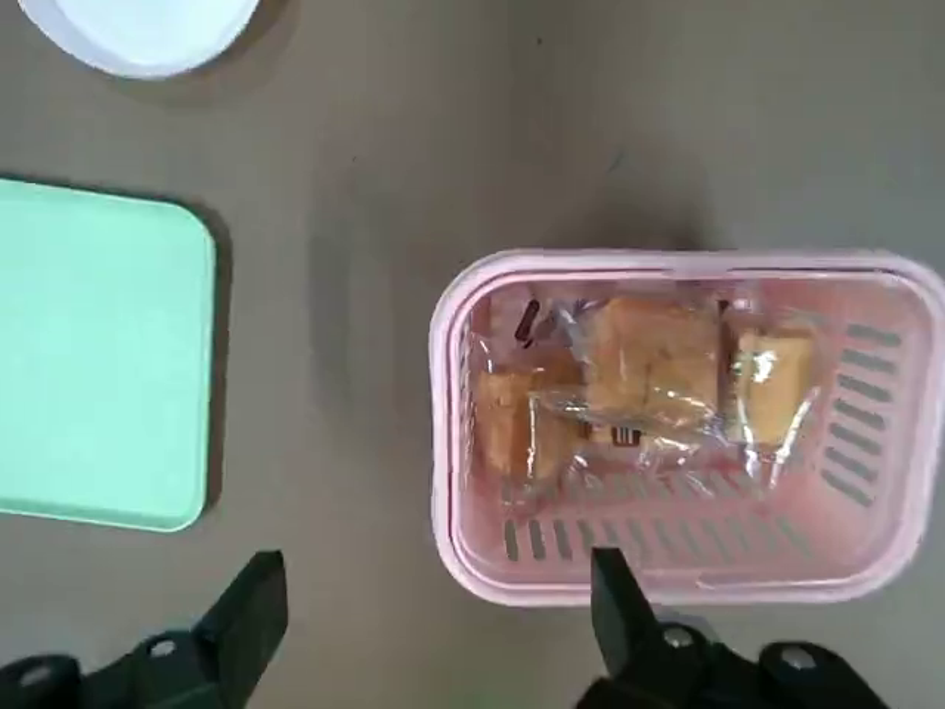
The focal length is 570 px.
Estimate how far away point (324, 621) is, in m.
0.50
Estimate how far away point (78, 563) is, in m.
0.49
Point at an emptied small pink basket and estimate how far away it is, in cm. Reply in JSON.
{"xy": [837, 531], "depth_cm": 37.5}
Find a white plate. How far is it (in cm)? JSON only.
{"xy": [126, 37], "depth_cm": 39.7}
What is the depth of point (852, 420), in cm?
37.6
